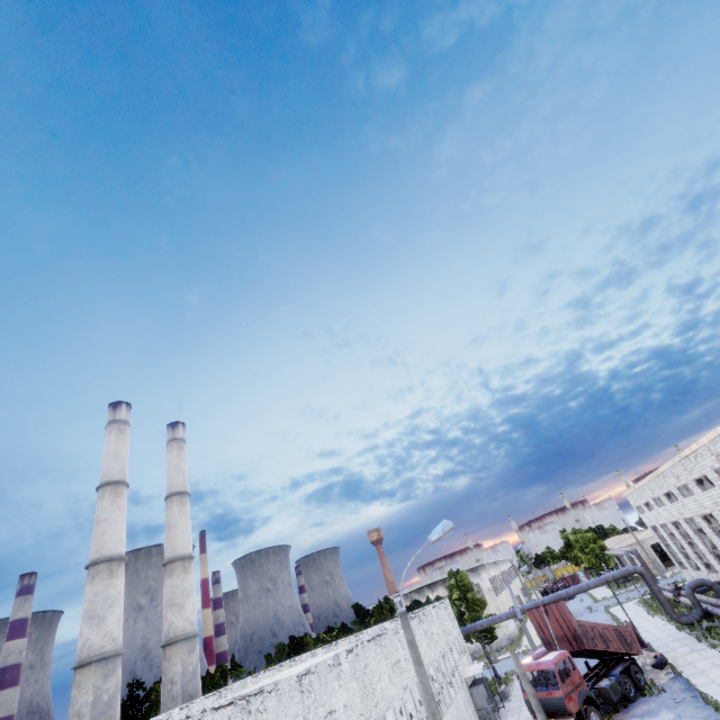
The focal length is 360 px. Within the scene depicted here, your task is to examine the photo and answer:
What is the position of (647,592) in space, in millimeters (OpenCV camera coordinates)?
(38999, 31519, 48844)

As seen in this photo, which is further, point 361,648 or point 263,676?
point 263,676

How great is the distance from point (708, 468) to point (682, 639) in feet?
45.9

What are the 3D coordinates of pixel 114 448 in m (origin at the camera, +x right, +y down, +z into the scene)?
(-22.58, 8.11, 33.06)

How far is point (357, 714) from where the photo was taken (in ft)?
49.2

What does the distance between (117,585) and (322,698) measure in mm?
21992

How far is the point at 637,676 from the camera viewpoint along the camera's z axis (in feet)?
74.8

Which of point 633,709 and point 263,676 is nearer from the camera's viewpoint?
point 633,709

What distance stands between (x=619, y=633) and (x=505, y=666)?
2264cm

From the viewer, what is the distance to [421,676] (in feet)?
31.8

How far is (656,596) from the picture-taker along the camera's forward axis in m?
30.0

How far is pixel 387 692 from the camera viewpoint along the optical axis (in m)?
17.8

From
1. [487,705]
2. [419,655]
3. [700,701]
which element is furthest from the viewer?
[487,705]

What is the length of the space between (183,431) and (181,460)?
3799mm

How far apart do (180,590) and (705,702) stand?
36.3 meters

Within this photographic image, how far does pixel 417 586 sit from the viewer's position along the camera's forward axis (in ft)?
180

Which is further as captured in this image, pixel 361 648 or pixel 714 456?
pixel 714 456

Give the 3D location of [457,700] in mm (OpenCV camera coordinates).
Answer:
(6690, 23396, 24750)

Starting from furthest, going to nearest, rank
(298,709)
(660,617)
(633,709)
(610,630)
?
1. (660,617)
2. (610,630)
3. (633,709)
4. (298,709)

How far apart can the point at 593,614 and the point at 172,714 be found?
50964 millimetres

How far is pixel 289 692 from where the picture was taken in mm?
12945

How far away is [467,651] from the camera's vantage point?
104 ft

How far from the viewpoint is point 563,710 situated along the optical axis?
763 inches
